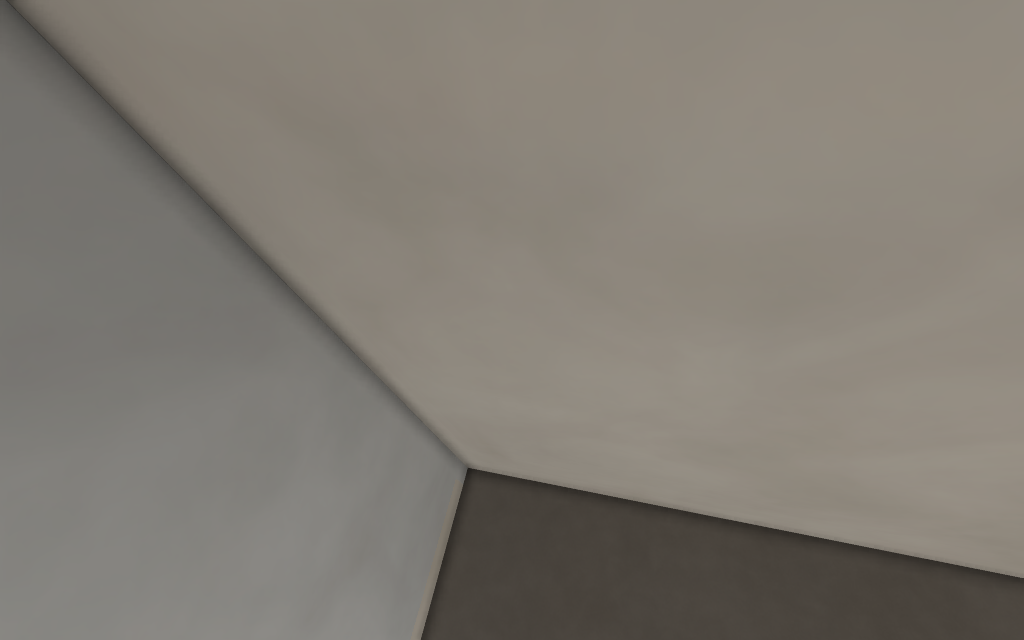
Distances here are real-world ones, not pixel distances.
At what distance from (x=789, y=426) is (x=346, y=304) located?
0.676 m

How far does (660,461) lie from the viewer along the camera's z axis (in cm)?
101.6

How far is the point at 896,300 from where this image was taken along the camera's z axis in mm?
444

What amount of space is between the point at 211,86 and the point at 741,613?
1.459m

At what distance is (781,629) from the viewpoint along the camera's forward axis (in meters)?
1.175

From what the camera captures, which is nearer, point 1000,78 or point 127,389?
point 1000,78

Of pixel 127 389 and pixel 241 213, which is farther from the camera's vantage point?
pixel 241 213

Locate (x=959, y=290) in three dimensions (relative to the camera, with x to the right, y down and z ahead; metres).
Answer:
(0.378, -0.025, 0.416)

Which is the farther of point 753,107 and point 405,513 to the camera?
point 405,513

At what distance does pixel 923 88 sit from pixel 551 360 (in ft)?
1.671

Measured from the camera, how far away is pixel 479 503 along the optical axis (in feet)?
4.799

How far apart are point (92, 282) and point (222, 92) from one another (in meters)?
0.222

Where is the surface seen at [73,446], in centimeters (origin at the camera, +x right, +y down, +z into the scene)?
(-41.2, 11.9, 46.2)

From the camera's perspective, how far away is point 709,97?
0.322 metres

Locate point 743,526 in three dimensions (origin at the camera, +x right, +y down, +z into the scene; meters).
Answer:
(0.612, 0.546, 1.302)

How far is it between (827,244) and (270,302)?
0.655 meters

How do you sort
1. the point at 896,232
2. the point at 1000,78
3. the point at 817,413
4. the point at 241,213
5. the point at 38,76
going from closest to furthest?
the point at 1000,78, the point at 896,232, the point at 38,76, the point at 241,213, the point at 817,413

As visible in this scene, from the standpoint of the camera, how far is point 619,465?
1.112 m

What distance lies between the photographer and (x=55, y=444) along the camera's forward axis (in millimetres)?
448

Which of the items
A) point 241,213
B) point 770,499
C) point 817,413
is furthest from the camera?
point 770,499

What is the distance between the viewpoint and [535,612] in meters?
1.289

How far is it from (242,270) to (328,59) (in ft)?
1.182

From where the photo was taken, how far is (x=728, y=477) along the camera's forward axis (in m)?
1.003
